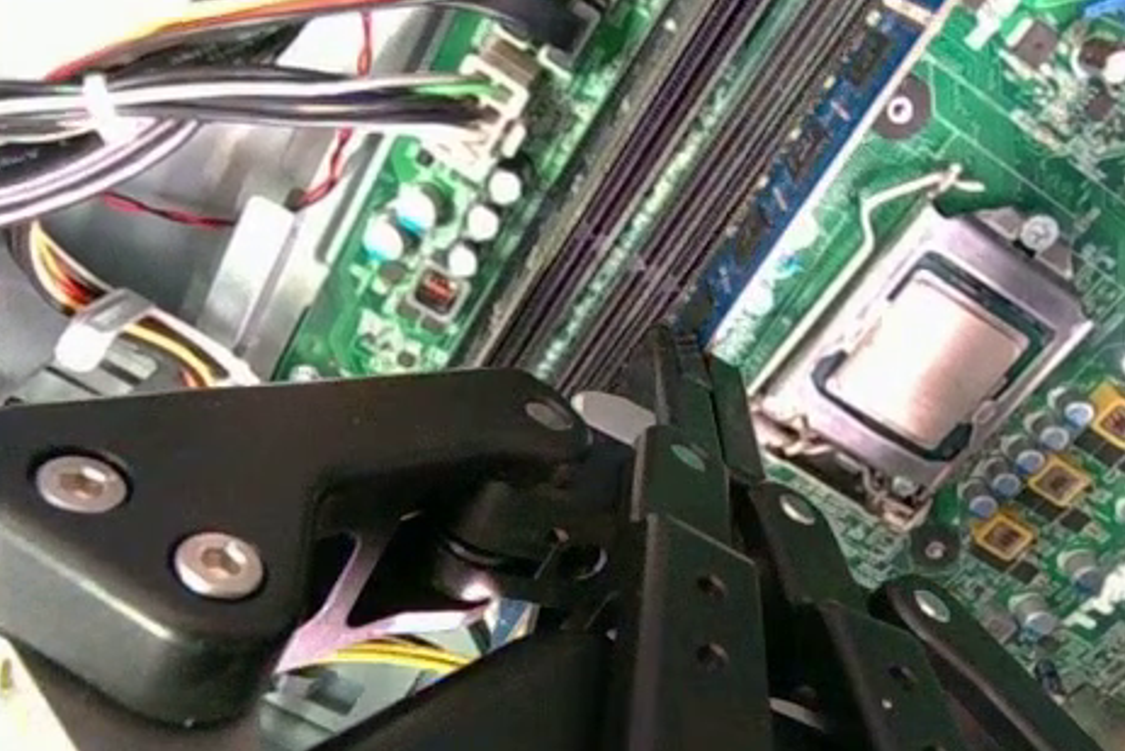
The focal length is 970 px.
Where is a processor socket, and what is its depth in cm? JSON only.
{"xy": [941, 331], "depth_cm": 20.1}
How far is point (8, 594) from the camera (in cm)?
7.1
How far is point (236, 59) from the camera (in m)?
0.141
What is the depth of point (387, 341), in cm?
21.6
